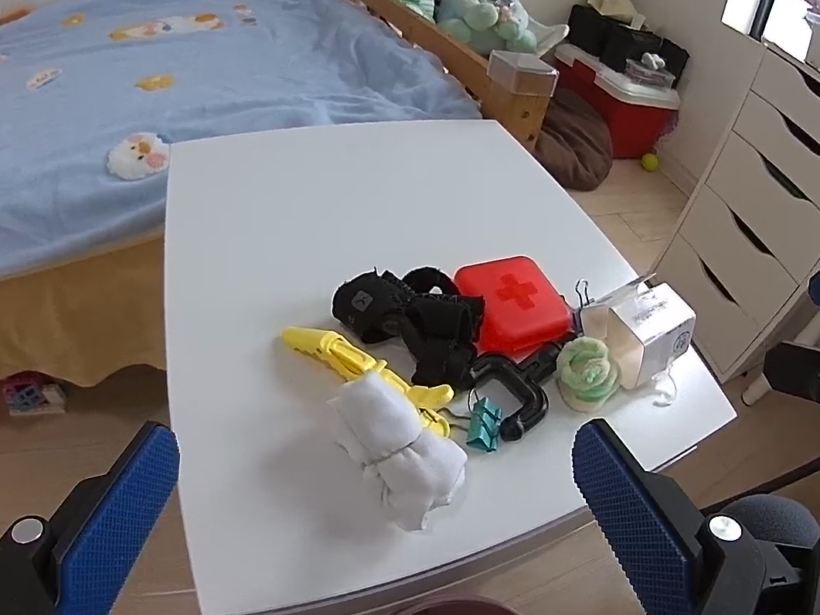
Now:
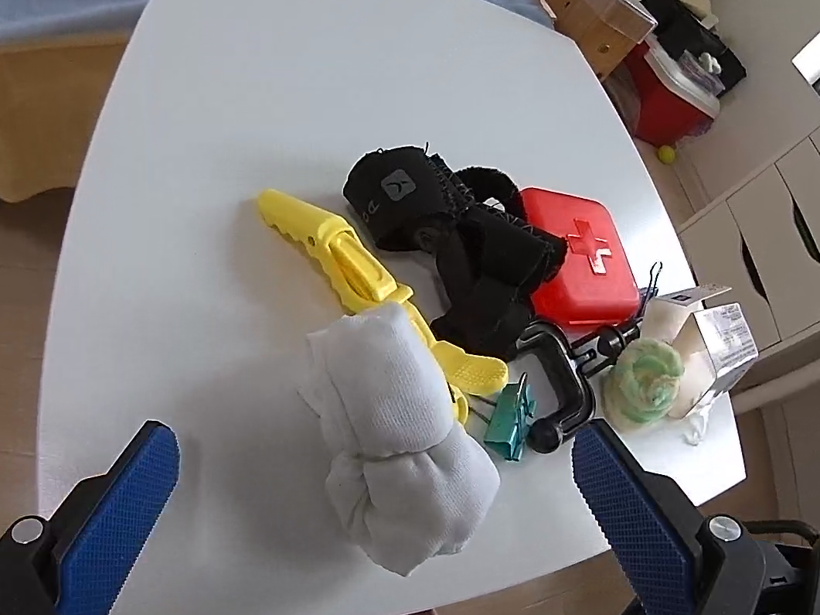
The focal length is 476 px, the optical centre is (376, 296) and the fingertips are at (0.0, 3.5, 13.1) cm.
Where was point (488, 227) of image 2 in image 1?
[422, 308]
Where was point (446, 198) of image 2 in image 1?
[394, 298]
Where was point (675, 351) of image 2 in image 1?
[600, 340]
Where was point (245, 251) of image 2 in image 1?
[283, 368]
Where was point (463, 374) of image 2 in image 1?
[427, 399]
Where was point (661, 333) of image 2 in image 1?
[599, 332]
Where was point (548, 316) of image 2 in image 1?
[493, 350]
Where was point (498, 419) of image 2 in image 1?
[473, 426]
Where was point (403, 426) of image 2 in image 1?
[390, 434]
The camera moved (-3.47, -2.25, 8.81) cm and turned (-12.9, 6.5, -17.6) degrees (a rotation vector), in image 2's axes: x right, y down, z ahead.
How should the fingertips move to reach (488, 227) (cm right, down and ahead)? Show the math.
Same point in image 1: (422, 308)
Lens distortion: small
With the camera's turn undone = (422, 308) rotated by (12.9, -6.5, 17.6) degrees = (380, 207)
Shift in x = 380 - 488 = -108 px
Pixels from centre = 380 - 376 = 4 px
Depth = (focal length × move right - pixels from centre × move ahead) / shift = (476 × (-3.47) - 4 × 8.81) / (-108) = (-1651.72 - 35.24) / (-108) = -1686.96 / (-108) = 15.6 cm
Right of the camera = (x - centre x) × depth / focal length = (488 - 376) × 15.6 / 476 = 3.7 cm
Down from the camera = (y - centre y) × depth / focal length = (227 - 296) × 15.6 / 476 = -2.3 cm
Offset = (right, down, depth) - fingertips = (3.7, -2.3, 15.6) - (0.0, 3.5, 13.1) = (3.7, -5.8, 2.5) cm
If I closed now, would that point be between the fingertips? no
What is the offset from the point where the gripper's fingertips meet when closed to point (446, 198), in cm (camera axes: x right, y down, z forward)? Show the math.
Same point in image 1: (394, 298)
Lens distortion: small
With the camera's turn undone = (394, 298) rotated by (12.9, -6.5, 17.6) degrees = (356, 188)
Shift in x = 356 - 446 = -90 px
Pixels from centre = 356 - 376 = -20 px
Depth = (focal length × move right - pixels from centre × move ahead) / shift = (476 × (-3.47) - (-20) × 8.81) / (-90) = (-1651.72 - (-176.2)) / (-90) = -1475.52 / (-90) = 16.4 cm
Right of the camera = (x - centre x) × depth / focal length = (446 - 376) × 16.4 / 476 = 2.4 cm
Down from the camera = (y - centre y) × depth / focal length = (198 - 296) × 16.4 / 476 = -3.4 cm
Offset = (right, down, depth) - fingertips = (2.4, -3.4, 16.4) - (0.0, 3.5, 13.1) = (2.4, -6.9, 3.3) cm
If I closed now, would that point be between the fingertips? no
